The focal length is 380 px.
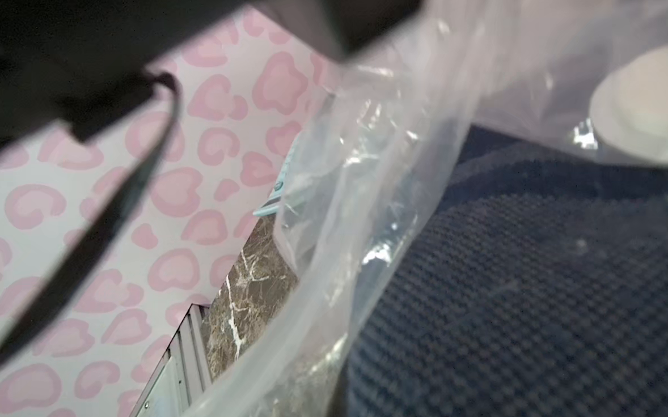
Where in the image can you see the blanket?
(567, 319)

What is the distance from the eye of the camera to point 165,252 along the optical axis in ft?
2.01

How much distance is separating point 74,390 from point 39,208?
0.27 meters

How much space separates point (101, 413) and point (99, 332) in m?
0.13

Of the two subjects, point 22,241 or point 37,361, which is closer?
point 22,241

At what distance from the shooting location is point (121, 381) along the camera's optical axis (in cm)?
65.9

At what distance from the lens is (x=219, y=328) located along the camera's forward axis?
1.844 ft

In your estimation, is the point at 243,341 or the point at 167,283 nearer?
the point at 243,341

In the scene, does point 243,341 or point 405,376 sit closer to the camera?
point 405,376

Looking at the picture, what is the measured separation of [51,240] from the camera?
1.793 feet

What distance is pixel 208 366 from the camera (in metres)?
0.55

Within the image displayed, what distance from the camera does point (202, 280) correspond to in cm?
65.5

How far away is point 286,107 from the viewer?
1.990 feet

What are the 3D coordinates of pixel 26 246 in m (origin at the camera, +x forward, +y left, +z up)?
(0.538, 0.388, -0.039)

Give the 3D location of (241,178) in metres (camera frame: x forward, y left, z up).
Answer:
(0.620, 0.143, 0.048)

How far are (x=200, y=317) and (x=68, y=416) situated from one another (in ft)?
0.74

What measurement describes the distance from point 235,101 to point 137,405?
47.4cm

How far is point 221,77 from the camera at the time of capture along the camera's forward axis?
0.55 meters
